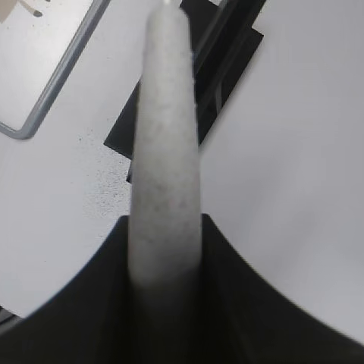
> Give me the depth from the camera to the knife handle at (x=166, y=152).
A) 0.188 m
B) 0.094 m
B) 0.094 m
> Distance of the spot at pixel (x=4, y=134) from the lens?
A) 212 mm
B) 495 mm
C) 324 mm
C) 324 mm
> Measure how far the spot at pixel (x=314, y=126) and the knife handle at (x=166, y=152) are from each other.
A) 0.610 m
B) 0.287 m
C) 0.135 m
B) 0.287 m
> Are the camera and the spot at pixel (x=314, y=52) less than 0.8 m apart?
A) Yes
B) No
A) Yes
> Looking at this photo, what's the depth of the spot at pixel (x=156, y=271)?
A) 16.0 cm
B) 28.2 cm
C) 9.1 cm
C) 9.1 cm
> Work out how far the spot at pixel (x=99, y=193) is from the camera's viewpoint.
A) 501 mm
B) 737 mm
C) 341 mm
C) 341 mm
